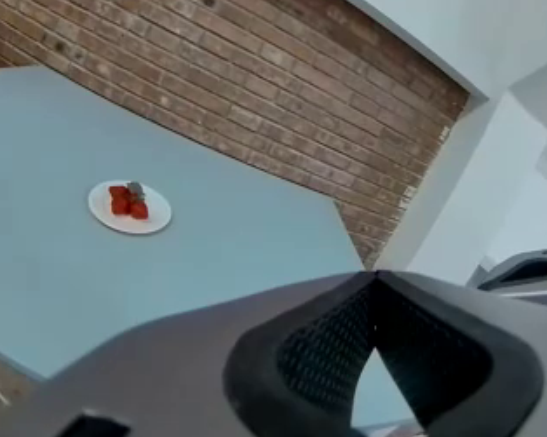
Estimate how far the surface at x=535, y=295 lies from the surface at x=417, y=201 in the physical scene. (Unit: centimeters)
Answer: 99.6 centimeters
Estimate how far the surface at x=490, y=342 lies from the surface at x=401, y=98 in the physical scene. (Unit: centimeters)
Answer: 101.3 centimeters
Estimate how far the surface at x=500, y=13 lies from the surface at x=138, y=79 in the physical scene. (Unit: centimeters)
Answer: 133.3 centimeters
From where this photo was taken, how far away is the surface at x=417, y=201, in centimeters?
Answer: 103.3 centimeters
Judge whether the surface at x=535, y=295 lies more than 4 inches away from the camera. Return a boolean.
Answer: true
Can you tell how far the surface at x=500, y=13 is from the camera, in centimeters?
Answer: 50.6 centimeters
